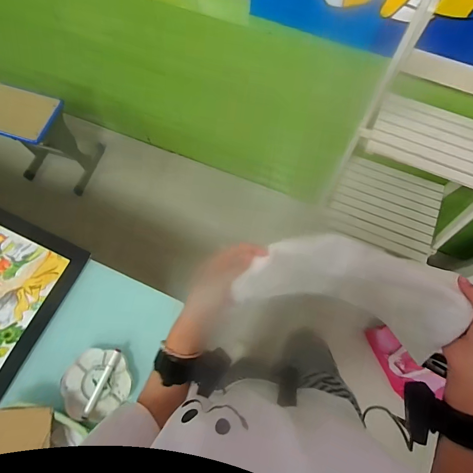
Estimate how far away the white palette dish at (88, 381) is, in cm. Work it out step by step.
Edge pixels: (95, 347), (95, 424)
True span across the view ≈ 18.4 cm
Span in the image = 424 - 347 = 77 px
Focal length ≈ 310 px
Distance = focal length × true span / span in the image = 310 × 18.4 / 77 = 74.1 cm
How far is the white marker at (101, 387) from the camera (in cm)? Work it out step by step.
Edge pixels: (119, 349), (82, 419)
True span across the view ≈ 18.7 cm
Span in the image = √((119 - 82)² + (419 - 349)²) = 79 px
Distance = focal length × true span / span in the image = 310 × 18.7 / 79 = 73.4 cm
